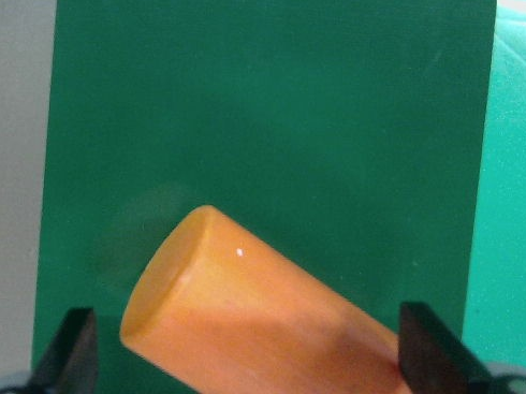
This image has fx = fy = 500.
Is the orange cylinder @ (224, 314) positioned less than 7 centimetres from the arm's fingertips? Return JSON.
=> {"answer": true}
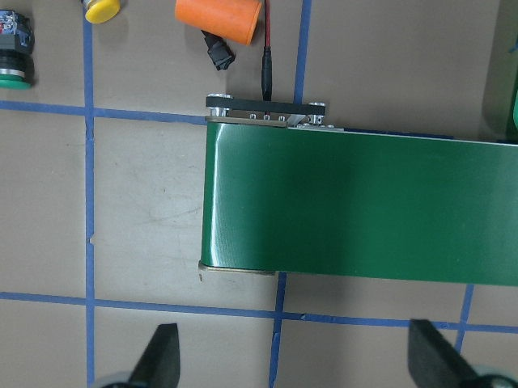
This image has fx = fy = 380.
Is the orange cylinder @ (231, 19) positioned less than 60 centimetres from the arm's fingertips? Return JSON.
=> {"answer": true}
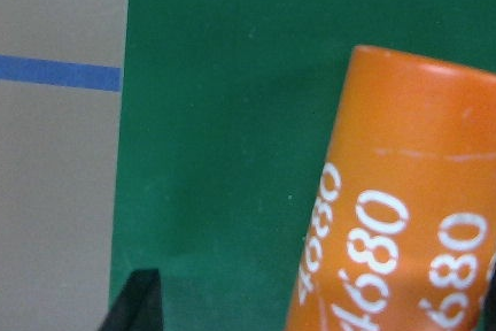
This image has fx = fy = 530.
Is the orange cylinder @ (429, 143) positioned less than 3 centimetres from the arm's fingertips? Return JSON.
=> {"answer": false}
